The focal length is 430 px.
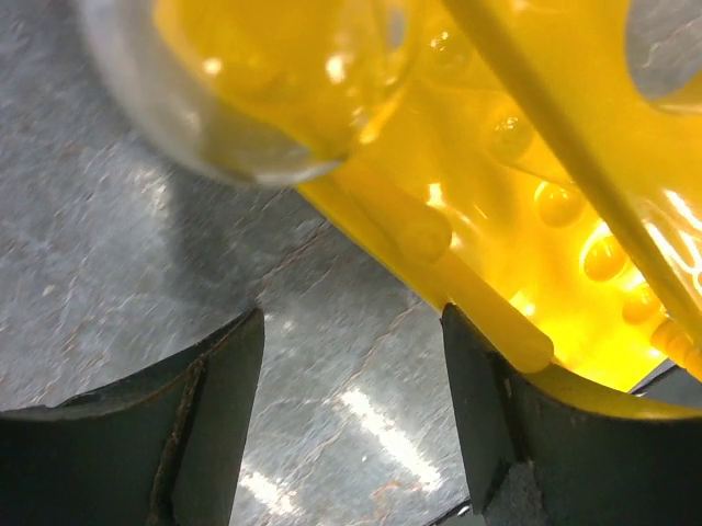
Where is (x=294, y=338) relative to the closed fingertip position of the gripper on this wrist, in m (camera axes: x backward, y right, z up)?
(-0.009, -0.021, -0.008)

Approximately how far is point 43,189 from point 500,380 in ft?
0.436

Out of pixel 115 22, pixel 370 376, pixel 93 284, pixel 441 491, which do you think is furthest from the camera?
pixel 441 491

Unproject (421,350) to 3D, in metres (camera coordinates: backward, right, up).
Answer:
(-0.173, 0.026, -0.034)

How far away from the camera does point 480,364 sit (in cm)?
10.4

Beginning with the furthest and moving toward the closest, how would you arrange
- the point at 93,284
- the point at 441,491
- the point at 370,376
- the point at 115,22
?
the point at 441,491, the point at 370,376, the point at 93,284, the point at 115,22

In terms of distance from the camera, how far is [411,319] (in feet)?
0.545

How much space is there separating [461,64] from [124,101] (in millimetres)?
96

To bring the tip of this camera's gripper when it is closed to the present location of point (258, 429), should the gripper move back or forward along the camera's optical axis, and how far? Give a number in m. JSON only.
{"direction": "forward", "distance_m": 0.022}

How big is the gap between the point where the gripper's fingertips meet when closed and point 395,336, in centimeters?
2.6

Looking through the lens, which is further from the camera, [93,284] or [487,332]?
[93,284]

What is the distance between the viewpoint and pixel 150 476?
0.069 metres

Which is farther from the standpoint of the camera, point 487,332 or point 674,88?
point 674,88

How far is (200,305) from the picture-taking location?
146 millimetres

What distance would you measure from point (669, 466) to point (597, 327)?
0.128 metres

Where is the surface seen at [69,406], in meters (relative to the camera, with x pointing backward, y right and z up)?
(-0.072, -0.048, -0.024)

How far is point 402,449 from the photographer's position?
19.2cm

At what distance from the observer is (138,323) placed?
0.144m

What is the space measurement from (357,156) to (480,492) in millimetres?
97

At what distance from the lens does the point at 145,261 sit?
13.6cm

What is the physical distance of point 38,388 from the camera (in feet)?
0.476

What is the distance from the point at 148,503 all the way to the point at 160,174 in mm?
91

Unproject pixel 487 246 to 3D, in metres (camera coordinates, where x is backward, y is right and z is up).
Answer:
(-0.146, 0.044, 0.006)

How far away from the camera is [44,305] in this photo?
0.135 m

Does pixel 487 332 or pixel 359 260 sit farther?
pixel 359 260

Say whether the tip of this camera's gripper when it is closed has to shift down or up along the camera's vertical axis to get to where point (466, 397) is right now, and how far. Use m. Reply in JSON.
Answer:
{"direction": "down", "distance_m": 0.018}

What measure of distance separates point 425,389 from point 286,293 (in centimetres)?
7.5
